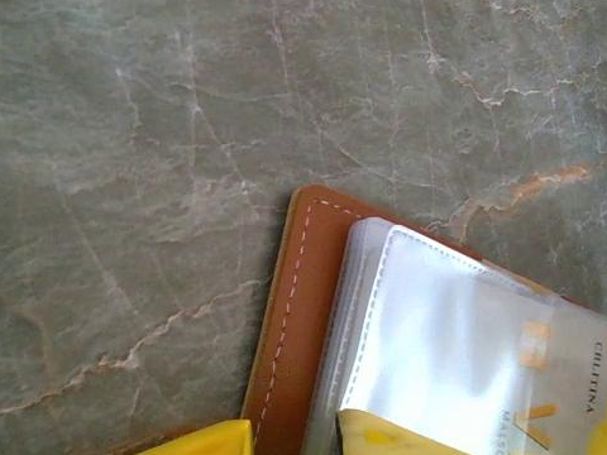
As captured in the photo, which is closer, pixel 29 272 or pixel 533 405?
pixel 29 272

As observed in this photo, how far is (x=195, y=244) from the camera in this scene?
0.302 ft

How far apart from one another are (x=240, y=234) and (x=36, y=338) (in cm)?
4.0

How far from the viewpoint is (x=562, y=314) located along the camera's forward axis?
125mm

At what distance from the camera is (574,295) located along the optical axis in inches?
6.87

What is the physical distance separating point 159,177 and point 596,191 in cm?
16.9

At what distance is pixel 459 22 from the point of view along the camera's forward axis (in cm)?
14.7

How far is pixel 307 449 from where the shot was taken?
94 mm

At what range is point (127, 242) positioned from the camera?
0.085 m

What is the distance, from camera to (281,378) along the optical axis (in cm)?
9.4

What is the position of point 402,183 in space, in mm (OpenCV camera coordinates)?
(25, -11, 127)

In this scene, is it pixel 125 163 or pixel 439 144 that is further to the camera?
pixel 439 144

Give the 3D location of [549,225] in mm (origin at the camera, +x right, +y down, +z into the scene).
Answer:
(82, -1, 168)

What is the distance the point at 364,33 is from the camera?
0.405ft

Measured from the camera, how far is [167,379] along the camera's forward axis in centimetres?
8.7

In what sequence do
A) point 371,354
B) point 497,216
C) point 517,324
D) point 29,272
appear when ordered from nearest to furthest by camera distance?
point 29,272 → point 371,354 → point 517,324 → point 497,216

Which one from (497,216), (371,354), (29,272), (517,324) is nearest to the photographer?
(29,272)

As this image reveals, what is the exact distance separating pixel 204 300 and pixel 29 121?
1.63 inches

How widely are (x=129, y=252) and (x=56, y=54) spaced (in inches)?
1.34

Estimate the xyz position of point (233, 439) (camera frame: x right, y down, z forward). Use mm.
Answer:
(-11, 34, 78)

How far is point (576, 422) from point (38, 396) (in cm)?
12.0

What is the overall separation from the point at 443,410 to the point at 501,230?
0.217 ft

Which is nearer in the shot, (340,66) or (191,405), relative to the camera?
(191,405)
